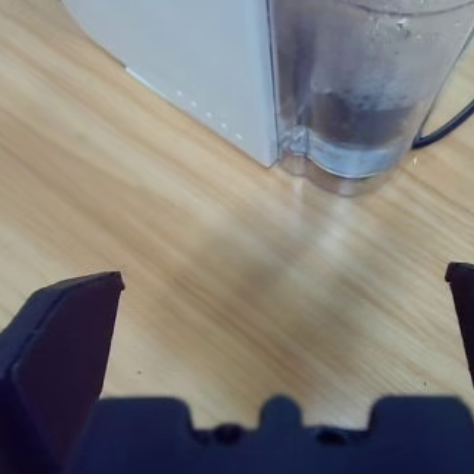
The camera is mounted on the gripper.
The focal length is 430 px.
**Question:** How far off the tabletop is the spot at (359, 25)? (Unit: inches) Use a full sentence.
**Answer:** The spot at (359, 25) is 5.3 in above the tabletop.

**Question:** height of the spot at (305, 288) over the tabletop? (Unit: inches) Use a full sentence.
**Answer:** Relative to the tabletop, the height of the spot at (305, 288) is 0.0 in.

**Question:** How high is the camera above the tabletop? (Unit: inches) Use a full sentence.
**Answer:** The camera is 10.3 in above the tabletop.

